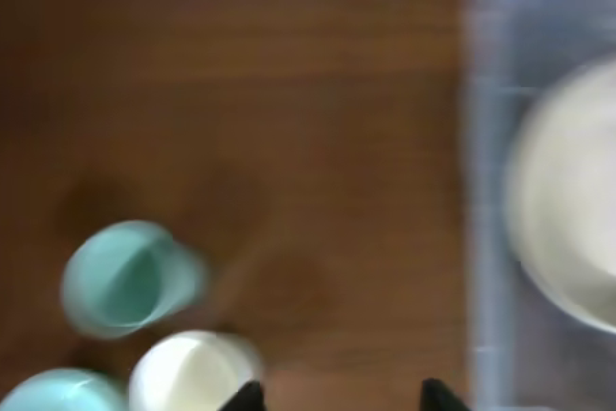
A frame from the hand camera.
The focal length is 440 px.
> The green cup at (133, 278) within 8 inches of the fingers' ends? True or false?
False.
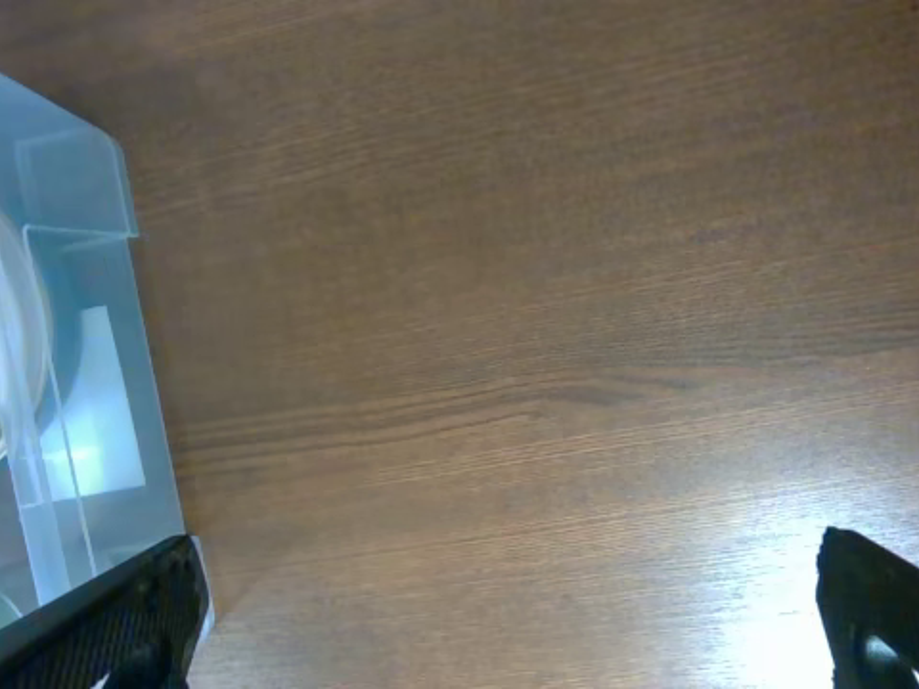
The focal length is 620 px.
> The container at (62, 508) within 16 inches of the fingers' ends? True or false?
True.
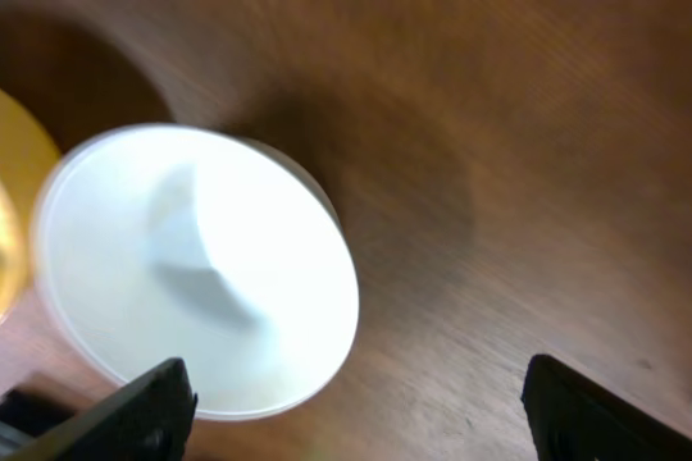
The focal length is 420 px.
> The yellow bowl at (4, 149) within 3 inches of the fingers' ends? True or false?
False.
